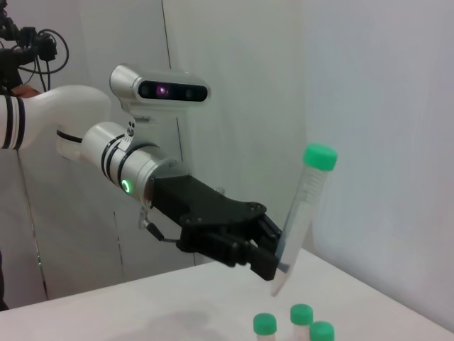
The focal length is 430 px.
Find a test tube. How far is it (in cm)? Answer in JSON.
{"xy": [265, 326], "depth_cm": 40.0}
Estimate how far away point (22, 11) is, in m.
1.405
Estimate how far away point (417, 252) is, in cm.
65.3
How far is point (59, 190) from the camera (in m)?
1.509
